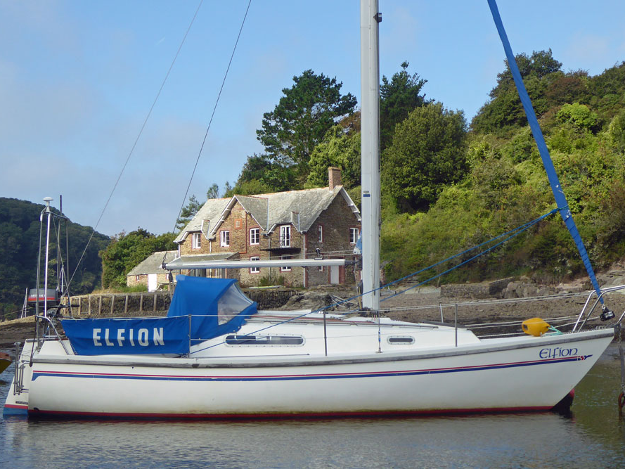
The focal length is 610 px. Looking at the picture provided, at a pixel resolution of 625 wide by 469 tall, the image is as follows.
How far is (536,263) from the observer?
2976 cm

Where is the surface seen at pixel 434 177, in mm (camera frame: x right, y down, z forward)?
(8963, -4198, 44894)

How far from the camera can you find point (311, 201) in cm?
4775

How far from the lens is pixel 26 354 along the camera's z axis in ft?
38.6

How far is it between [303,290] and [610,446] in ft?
107

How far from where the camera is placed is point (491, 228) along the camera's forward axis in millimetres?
34566

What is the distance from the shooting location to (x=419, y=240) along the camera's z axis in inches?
1527

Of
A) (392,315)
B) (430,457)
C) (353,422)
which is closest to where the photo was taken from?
(430,457)

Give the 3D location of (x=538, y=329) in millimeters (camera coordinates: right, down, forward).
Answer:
(3936, 1649, 10570)

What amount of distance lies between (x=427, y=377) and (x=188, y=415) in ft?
14.1

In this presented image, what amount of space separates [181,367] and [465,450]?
4984 millimetres

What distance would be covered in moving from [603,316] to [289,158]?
55934 millimetres

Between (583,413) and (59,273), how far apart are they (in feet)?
34.3

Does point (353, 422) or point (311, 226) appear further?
point (311, 226)

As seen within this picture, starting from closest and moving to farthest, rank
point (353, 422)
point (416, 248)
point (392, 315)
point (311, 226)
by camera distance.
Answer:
point (353, 422) < point (392, 315) < point (416, 248) < point (311, 226)

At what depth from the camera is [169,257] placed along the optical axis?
185 feet

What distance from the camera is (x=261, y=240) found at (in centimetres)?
4683

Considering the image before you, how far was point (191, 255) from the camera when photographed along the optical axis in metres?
49.8

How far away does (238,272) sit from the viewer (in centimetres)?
4714

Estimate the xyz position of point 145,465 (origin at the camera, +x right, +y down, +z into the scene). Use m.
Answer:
(-2.38, 3.30, 8.73)

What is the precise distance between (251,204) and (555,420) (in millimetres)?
39110

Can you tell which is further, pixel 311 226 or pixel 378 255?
pixel 311 226

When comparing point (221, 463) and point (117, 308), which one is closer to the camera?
point (221, 463)
